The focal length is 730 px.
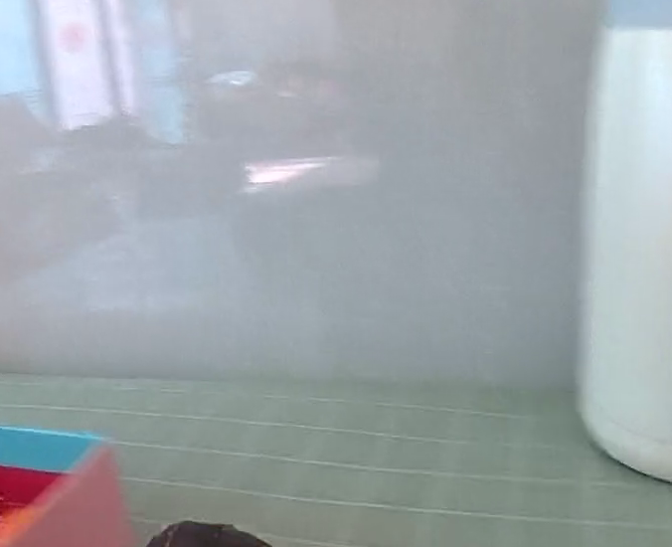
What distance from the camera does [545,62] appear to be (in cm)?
42.5

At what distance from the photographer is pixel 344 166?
47.9 centimetres

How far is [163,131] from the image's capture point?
0.51 metres

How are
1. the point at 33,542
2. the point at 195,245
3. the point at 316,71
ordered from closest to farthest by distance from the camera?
the point at 33,542
the point at 316,71
the point at 195,245

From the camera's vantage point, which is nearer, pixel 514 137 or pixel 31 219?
pixel 514 137

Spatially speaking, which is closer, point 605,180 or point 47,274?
point 605,180

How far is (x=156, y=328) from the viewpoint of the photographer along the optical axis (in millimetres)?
548

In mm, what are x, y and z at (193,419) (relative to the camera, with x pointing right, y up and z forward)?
(-87, -89, 441)

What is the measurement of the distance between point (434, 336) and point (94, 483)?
0.874 ft

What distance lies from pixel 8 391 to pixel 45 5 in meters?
0.30

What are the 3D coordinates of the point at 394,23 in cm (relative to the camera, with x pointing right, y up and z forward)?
(3.9, 15.8, 44.6)

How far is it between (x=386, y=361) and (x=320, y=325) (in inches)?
2.02

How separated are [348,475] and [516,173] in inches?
8.36

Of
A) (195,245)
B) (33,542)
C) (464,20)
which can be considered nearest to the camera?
(33,542)

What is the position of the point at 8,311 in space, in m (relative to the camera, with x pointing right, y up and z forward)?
(-0.277, -0.026, 0.587)

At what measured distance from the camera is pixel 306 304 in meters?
0.51

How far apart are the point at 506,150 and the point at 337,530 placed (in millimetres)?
252

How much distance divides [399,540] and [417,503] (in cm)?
3.0

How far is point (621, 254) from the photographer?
12.98 inches

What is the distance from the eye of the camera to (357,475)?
366 millimetres

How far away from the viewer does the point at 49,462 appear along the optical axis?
1.016 ft

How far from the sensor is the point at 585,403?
1.234 feet

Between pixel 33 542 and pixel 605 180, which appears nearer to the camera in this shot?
pixel 33 542
